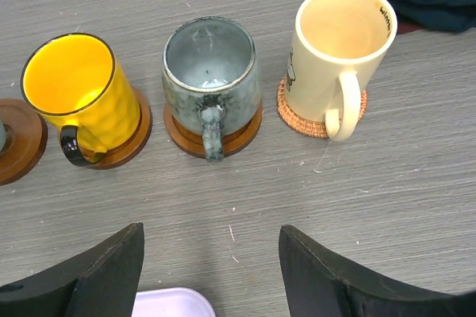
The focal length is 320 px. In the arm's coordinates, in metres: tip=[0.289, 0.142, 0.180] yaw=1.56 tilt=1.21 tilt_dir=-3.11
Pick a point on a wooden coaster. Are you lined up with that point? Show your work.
Wooden coaster: pixel (22, 152)
Where the gripper would land if it went straight down: (232, 268)
Error right in the image ≈ -0.236 m
Error up in the image ≈ 0.128 m
Image right, in the arm's axes = (cos(yaw), sin(yaw)) = (cos(1.56), sin(1.56)) = (0.011, 1.000)
Image up, in the arm's axes = (-sin(yaw), cos(yaw)) = (-1.000, 0.011)
Move = error right × image right + error up × image up = -0.236 × (0.011, 1.000) + 0.128 × (-1.000, 0.011) = (-0.131, -0.235) m
Goal = tip + move = (0.289, 0.142) + (-0.131, -0.235) = (0.158, -0.093) m
Distance to move = √((-0.131)² + (-0.235)²) = 0.269 m
Lined up (within 0.02 m)? 0.269 ≥ 0.02, so no
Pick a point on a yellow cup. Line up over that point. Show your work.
Yellow cup: pixel (75, 83)
Where the gripper would land if it went straight down: (232, 268)
Error right in the image ≈ -0.161 m
Error up in the image ≈ 0.188 m
Image right, in the arm's axes = (cos(yaw), sin(yaw)) = (cos(1.56), sin(1.56)) = (0.011, 1.000)
Image up, in the arm's axes = (-sin(yaw), cos(yaw)) = (-1.000, 0.011)
Move = error right × image right + error up × image up = -0.161 × (0.011, 1.000) + 0.188 × (-1.000, 0.011) = (-0.190, -0.159) m
Goal = tip + move = (0.289, 0.142) + (-0.190, -0.159) = (0.099, -0.017) m
Distance to move = √((-0.190)² + (-0.159)²) = 0.248 m
Lined up before moving (within 0.02 m)? 0.248 ≥ 0.02, so no
